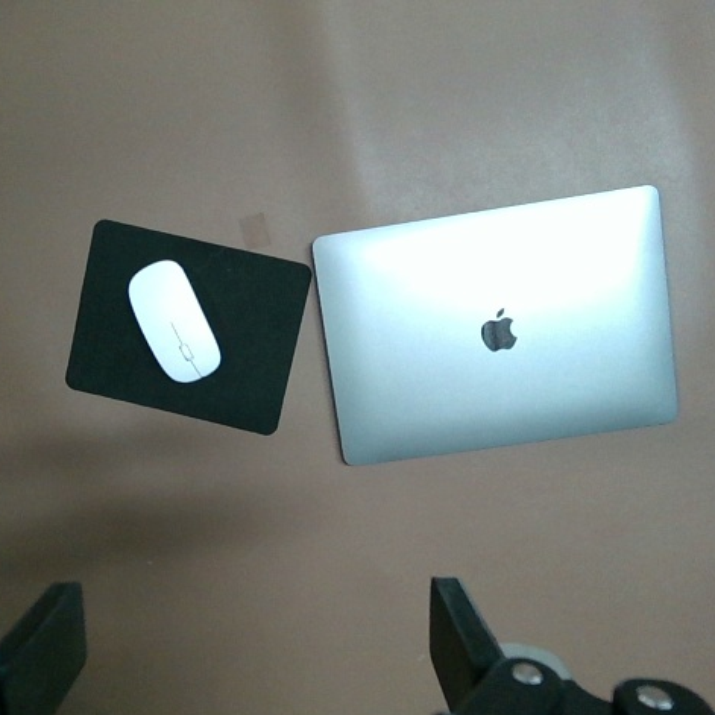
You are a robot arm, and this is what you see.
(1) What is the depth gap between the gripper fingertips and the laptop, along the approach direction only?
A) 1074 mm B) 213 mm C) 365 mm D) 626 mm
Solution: C)
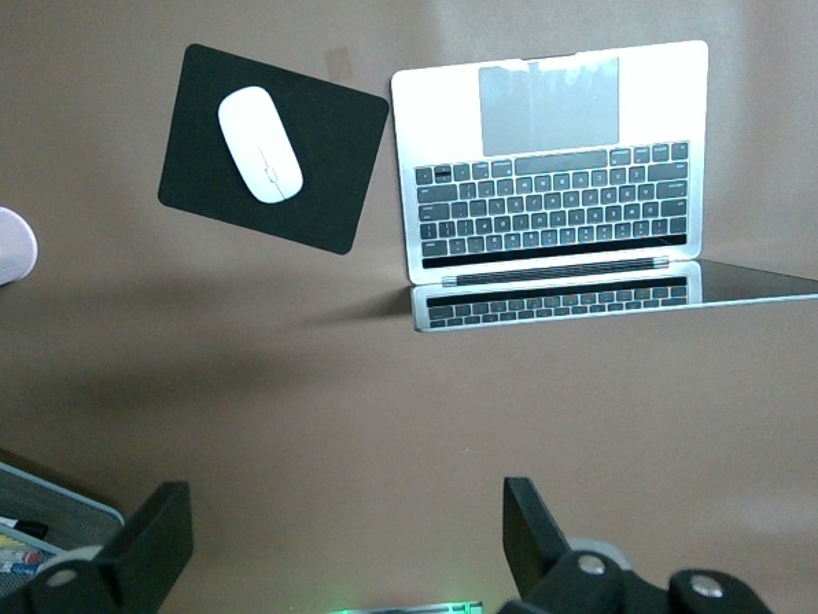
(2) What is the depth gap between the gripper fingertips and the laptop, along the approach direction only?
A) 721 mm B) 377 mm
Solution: B)
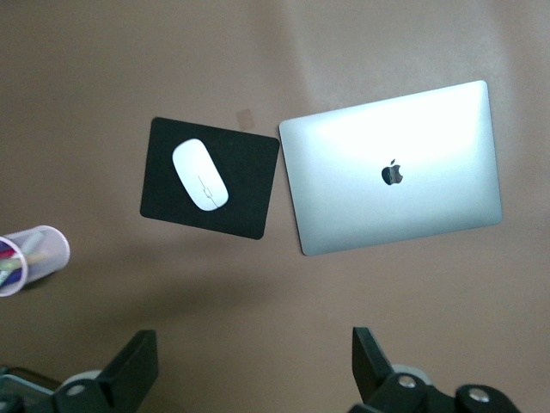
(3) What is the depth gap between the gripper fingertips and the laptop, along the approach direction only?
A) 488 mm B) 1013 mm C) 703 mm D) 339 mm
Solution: D)
